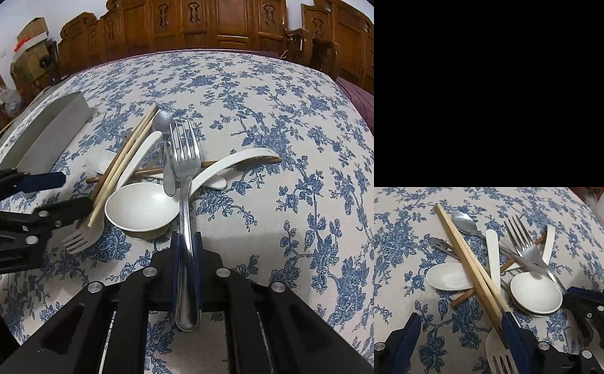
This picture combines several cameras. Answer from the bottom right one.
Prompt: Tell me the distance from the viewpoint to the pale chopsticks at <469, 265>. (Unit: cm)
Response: 15.7 cm

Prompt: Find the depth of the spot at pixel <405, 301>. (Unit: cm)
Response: 13.9 cm

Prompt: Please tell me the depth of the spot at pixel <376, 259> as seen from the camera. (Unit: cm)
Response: 15.2 cm

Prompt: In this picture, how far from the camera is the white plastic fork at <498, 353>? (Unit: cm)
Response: 13.4 cm

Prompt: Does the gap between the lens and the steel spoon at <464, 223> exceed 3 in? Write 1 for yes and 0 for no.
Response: 1

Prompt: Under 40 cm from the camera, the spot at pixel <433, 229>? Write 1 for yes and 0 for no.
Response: 1

